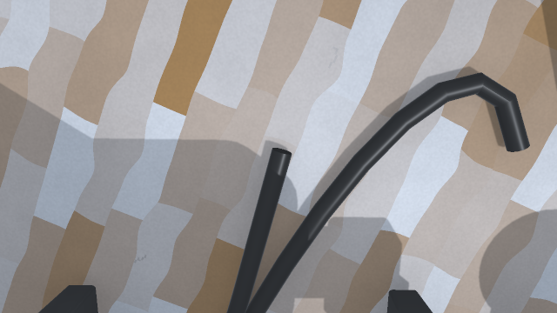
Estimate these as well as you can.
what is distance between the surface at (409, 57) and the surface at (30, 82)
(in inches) Approx. 4.0 in
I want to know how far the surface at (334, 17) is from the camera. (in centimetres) Approx. 10.3 cm
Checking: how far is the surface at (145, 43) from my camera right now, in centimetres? Approx. 10.4 cm
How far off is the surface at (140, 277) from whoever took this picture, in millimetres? Approx. 120 mm
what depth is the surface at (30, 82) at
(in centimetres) Approx. 10.7 cm
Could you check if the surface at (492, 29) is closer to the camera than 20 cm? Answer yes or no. Yes
